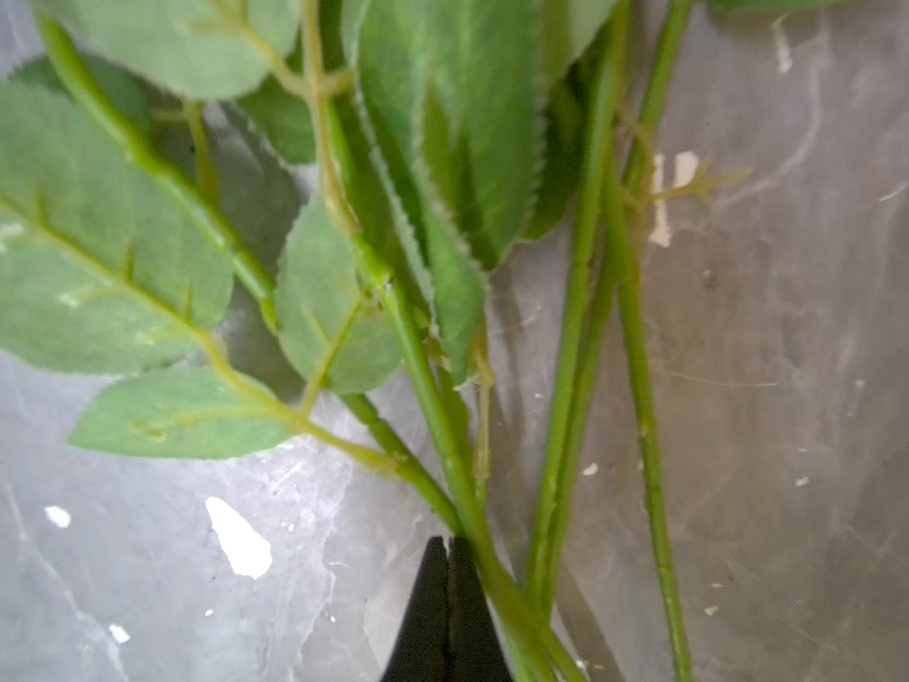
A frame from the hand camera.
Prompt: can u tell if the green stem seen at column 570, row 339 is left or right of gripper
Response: Should be right.

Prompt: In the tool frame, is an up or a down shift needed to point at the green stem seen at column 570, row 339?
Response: Go up.

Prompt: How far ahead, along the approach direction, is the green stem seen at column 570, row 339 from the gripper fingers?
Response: About 3.6 centimetres.

